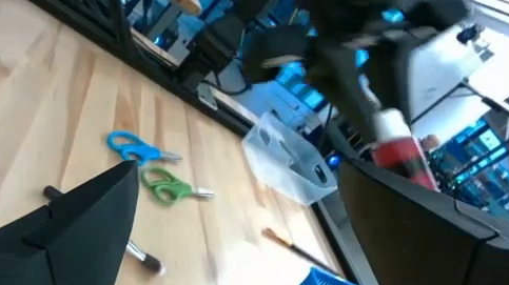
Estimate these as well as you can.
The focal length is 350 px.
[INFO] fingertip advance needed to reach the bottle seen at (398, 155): 13 centimetres
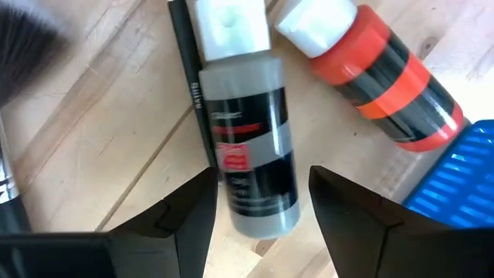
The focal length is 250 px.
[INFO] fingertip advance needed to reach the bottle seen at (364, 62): 1 centimetre
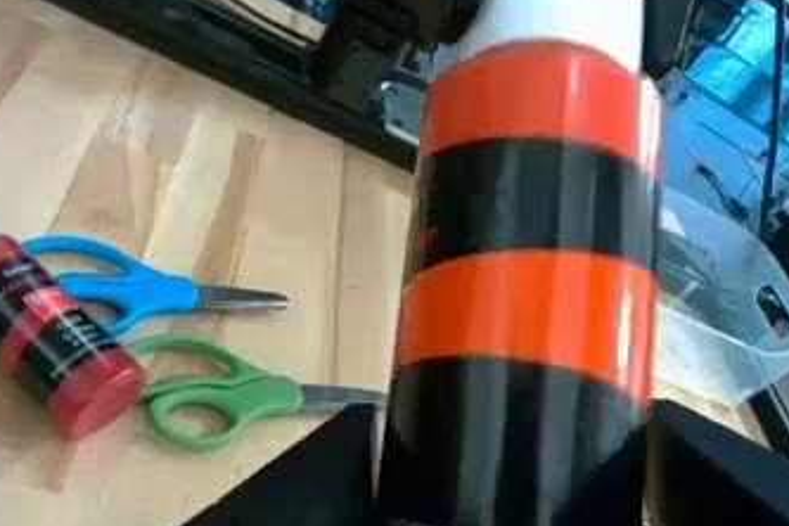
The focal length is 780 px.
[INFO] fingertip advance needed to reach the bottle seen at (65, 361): 14 centimetres
